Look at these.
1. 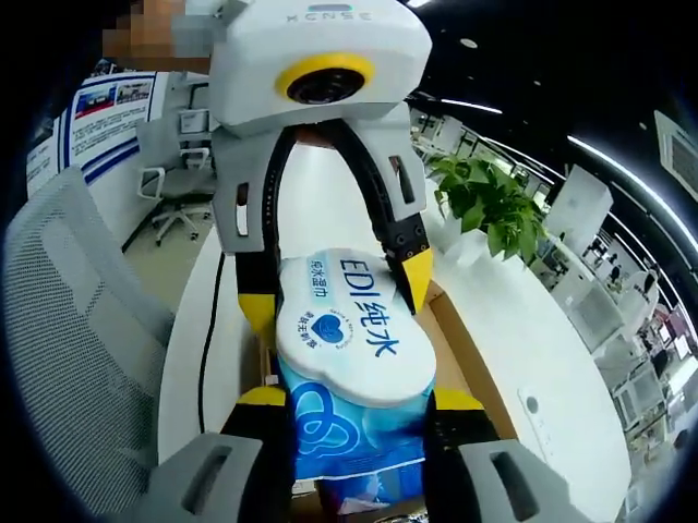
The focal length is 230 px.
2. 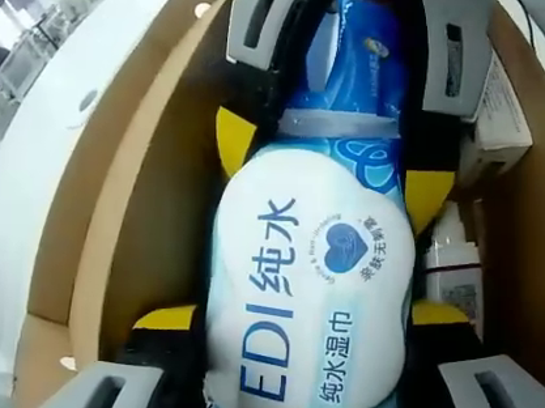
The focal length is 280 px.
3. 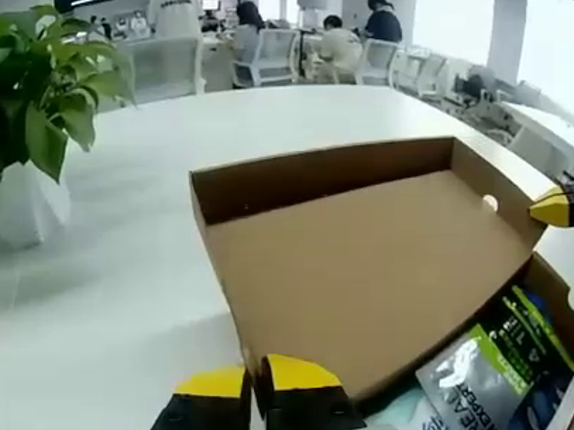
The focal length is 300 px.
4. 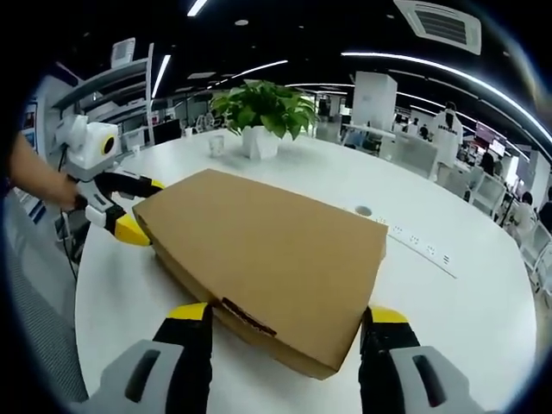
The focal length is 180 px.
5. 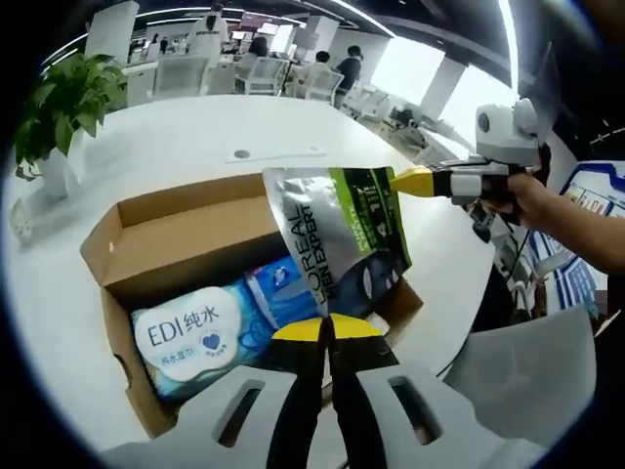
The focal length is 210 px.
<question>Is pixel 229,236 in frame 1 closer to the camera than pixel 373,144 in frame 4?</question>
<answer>yes</answer>
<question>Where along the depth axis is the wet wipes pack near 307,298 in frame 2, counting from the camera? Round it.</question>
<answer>about 9 cm</answer>
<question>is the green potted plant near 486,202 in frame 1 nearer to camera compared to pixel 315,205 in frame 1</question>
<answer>yes</answer>
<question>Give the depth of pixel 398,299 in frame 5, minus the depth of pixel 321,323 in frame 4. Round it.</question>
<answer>13 cm</answer>
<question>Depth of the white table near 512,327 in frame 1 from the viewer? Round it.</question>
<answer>about 48 cm</answer>
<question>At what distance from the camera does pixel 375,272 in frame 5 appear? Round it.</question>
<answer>about 17 cm</answer>
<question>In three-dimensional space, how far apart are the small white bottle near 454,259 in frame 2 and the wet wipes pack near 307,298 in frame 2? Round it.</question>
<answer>about 7 cm</answer>
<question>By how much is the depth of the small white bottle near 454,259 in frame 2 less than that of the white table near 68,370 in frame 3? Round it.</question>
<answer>8 cm</answer>
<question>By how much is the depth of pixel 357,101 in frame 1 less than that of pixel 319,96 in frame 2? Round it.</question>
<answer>5 cm</answer>
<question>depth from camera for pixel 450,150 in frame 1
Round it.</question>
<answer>about 547 cm</answer>
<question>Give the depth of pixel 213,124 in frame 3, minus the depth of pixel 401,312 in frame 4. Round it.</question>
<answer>45 cm</answer>
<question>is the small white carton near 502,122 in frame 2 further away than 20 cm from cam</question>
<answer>no</answer>
